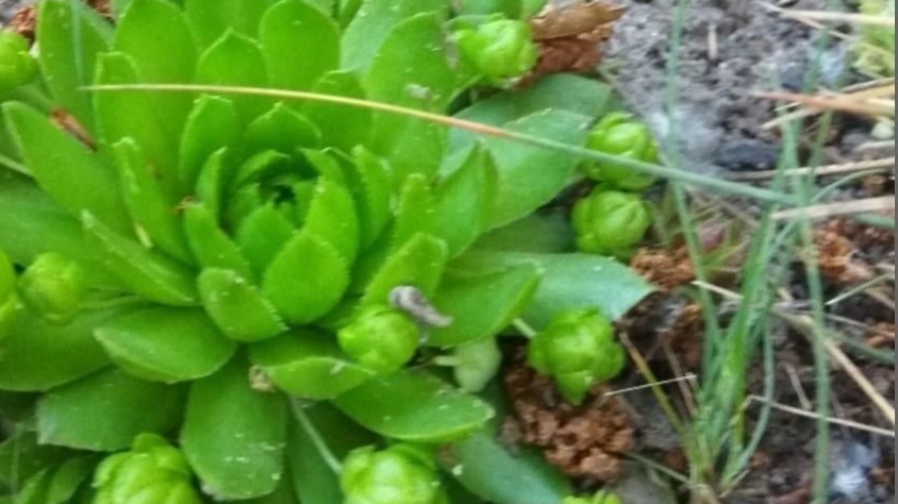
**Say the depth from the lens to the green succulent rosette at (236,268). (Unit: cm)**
About 31.6 centimeters

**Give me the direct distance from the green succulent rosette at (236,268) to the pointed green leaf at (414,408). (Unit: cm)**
About 3.7 centimeters

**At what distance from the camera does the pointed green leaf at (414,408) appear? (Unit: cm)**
About 30.6 centimeters

